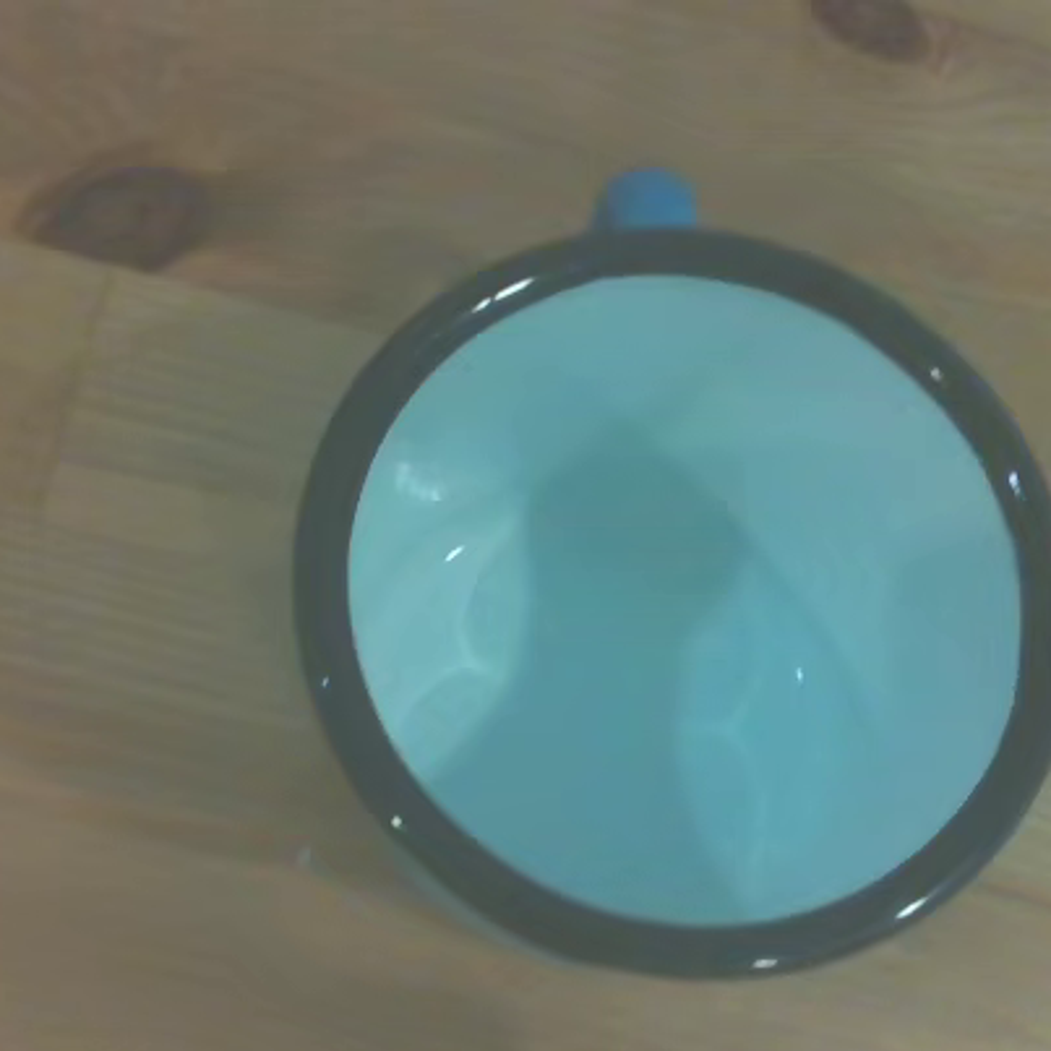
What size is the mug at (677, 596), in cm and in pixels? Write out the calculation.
True size ≈ 9.9 cm
Endpoints: (452, 289), (915, 920)
Size in the image = √((915 − 452)² + (920 − 289)²) = 783 px
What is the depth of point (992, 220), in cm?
29.4
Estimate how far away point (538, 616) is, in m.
0.261
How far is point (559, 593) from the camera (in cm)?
26.3
